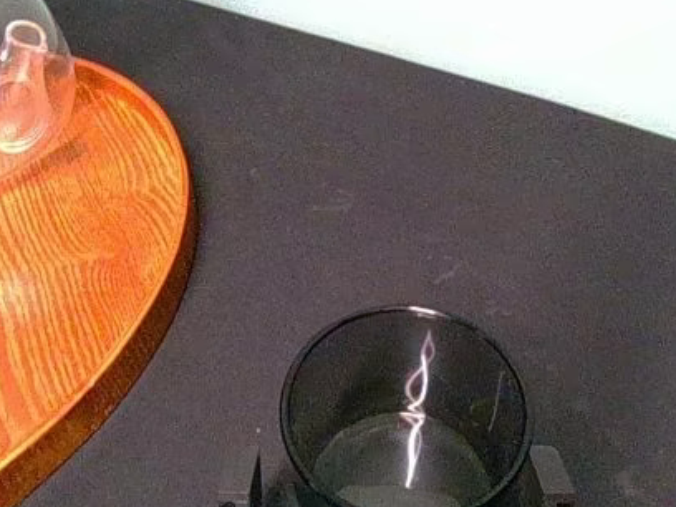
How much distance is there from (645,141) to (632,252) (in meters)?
0.086

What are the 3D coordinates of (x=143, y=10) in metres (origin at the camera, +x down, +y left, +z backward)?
(-0.171, 0.137, -0.469)

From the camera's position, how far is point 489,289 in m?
0.269

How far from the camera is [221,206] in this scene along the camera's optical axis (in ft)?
1.031

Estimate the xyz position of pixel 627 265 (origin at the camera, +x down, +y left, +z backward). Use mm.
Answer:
(5, -124, -274)

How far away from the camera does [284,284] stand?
0.907 feet

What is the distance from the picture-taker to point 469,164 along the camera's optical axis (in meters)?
0.328

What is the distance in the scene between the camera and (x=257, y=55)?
1.361 ft

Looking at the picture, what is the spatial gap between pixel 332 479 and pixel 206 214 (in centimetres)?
14.8

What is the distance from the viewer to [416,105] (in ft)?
1.207

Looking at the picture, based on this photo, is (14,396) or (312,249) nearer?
(14,396)

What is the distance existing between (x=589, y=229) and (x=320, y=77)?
0.613ft

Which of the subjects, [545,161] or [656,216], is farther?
[545,161]

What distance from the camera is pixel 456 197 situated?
311 mm

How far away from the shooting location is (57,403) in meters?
0.236

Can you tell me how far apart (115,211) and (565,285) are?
0.205 metres

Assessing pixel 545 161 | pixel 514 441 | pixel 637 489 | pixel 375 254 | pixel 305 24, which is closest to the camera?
pixel 514 441

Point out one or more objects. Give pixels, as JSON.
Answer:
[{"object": "glass", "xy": [406, 408]}]
